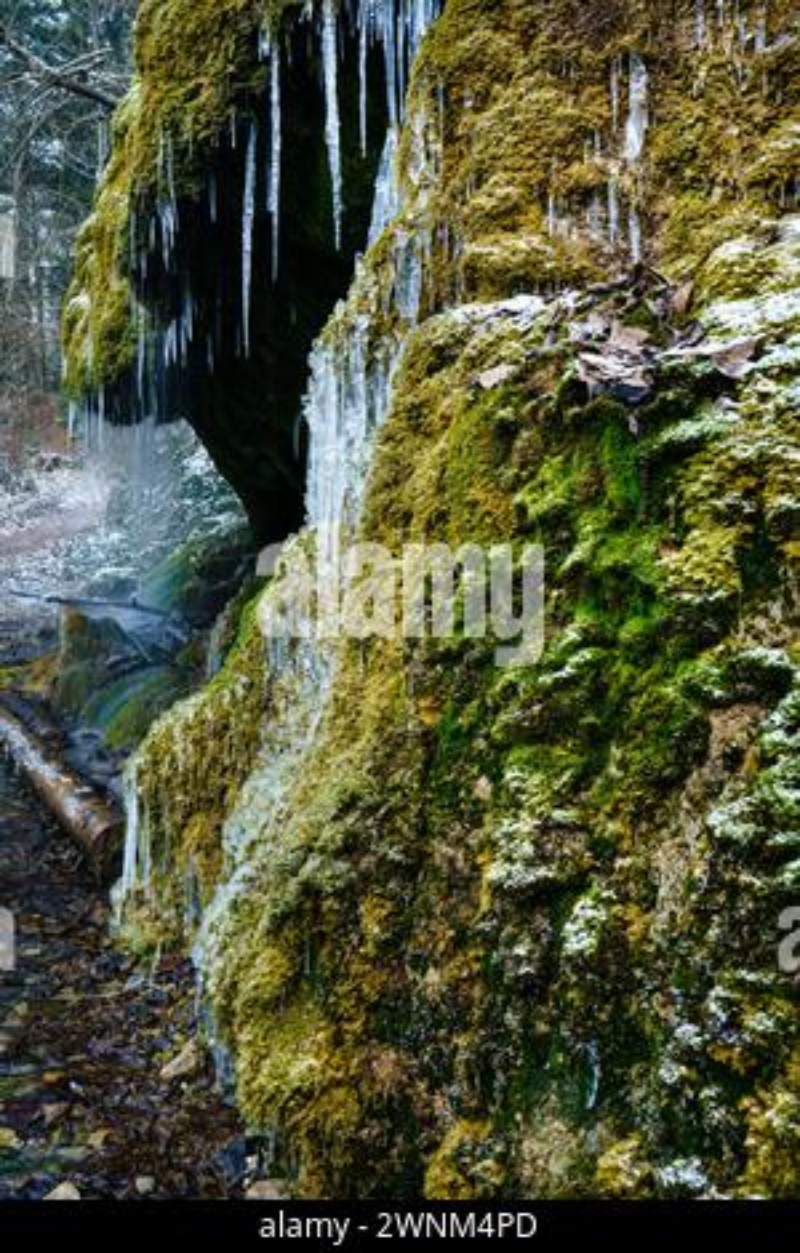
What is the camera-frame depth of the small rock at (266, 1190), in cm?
314.6
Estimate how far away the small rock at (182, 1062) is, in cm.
405.1
